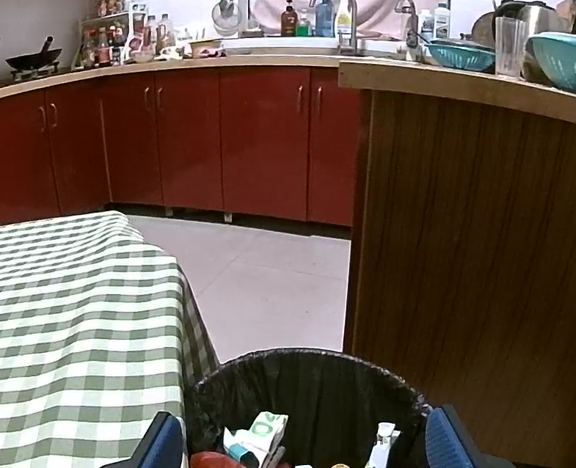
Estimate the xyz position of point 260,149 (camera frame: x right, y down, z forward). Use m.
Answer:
(-0.116, -0.364, 1.905)

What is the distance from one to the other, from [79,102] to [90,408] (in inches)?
78.88

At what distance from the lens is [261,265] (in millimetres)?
1763

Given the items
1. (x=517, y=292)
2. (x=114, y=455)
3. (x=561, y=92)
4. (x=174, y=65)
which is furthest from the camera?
(x=174, y=65)

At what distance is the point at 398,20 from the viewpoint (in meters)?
2.084

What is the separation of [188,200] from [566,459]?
185.8 cm

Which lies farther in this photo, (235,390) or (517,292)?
(517,292)

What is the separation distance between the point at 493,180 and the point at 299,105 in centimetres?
128.1

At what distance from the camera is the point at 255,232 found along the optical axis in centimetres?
206.1

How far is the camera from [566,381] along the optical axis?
2.174 feet

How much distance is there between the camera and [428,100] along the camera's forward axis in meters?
0.594

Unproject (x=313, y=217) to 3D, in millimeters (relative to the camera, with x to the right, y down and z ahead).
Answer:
(111, -72, 1958)

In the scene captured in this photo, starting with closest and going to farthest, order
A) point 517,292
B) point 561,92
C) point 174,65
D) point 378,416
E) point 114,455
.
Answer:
point 114,455
point 378,416
point 561,92
point 517,292
point 174,65

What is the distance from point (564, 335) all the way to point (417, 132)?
416mm

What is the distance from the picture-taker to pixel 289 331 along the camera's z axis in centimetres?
136.4

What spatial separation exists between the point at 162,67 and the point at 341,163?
90.8 cm

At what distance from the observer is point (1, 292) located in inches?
15.79

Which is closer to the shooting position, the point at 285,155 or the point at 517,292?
the point at 517,292

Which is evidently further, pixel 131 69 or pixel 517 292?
pixel 131 69

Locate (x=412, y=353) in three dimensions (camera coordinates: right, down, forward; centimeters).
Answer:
(22.1, 20.9, 75.8)

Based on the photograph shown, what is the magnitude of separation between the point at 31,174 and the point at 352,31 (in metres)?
1.633

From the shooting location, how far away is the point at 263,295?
155.7 centimetres

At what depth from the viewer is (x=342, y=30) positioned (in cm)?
213.4
